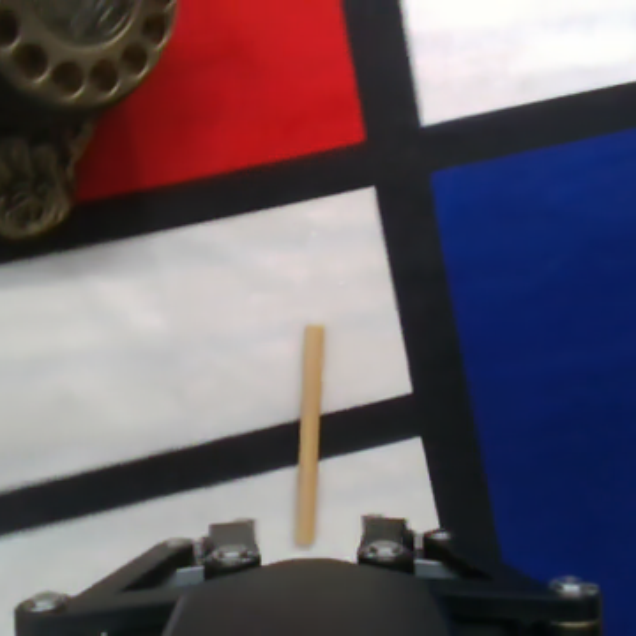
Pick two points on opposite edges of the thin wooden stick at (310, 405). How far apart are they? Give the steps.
Real size ≈ 10.3 cm
Opposite edges: (305, 546), (314, 326)
Size in the image = √((314 − 305)² + (546 − 326)²) = 220 px
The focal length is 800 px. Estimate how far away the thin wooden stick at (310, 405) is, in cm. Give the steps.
Depth = focal length × real size / size in the image = 800 × 10.3 / 220 = 37.5 cm
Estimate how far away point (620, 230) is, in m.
0.371
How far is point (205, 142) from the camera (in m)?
0.353
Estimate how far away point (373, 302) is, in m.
0.365
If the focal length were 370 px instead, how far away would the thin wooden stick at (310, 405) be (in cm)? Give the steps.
Depth = focal length × real size / size in the image = 370 × 10.3 / 220 = 17.3 cm
